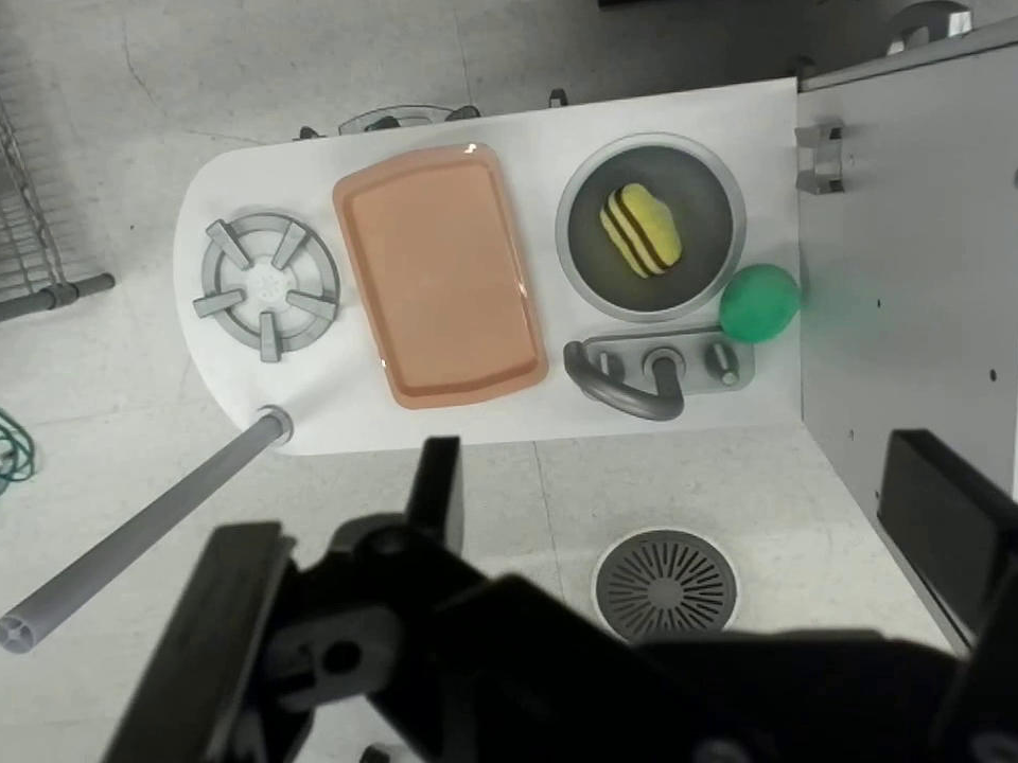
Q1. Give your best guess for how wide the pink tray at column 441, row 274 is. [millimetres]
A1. 152

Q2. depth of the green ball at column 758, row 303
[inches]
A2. 25.4

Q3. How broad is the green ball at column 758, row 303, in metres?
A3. 0.061

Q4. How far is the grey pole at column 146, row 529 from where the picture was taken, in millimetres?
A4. 569

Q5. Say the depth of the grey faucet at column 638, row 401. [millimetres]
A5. 568

